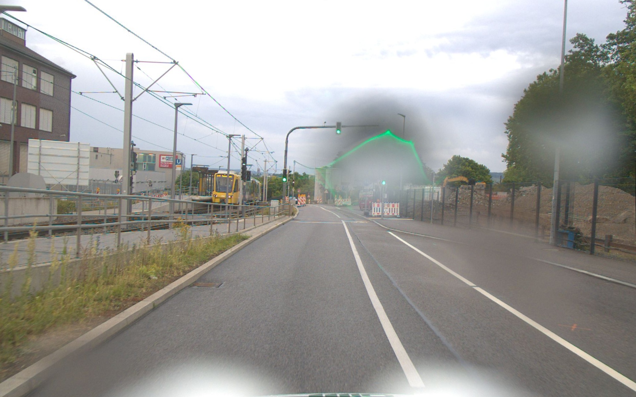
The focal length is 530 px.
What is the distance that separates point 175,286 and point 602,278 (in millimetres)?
8151

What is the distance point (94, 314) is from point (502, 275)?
769cm

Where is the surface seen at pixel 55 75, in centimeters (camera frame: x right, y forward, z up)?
(-3476, 6945, 1484)

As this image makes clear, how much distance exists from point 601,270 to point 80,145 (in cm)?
3716

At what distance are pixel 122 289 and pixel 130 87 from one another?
18.6 metres

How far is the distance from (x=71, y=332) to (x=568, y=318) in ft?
19.5

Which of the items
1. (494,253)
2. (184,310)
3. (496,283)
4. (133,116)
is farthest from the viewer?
(133,116)

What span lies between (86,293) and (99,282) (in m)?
0.81

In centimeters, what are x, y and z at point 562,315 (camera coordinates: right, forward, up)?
(314, 701, -150)

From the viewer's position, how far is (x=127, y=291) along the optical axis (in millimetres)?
7345

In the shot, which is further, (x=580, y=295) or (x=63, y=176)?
(x=63, y=176)

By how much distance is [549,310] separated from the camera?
7393 millimetres

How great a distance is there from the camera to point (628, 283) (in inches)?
388

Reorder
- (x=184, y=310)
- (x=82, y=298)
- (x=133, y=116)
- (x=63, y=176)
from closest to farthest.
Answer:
(x=82, y=298), (x=184, y=310), (x=133, y=116), (x=63, y=176)

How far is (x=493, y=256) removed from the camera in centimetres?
1413

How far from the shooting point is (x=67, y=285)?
6.67m

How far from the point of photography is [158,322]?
6.36 metres

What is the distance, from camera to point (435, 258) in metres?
13.3

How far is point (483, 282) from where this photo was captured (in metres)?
9.65

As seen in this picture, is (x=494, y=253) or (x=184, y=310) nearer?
(x=184, y=310)

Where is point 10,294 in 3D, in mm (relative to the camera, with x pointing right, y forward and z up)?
(-3073, 5249, -934)

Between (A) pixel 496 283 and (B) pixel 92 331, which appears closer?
(B) pixel 92 331

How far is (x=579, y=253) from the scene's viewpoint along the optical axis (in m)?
14.9
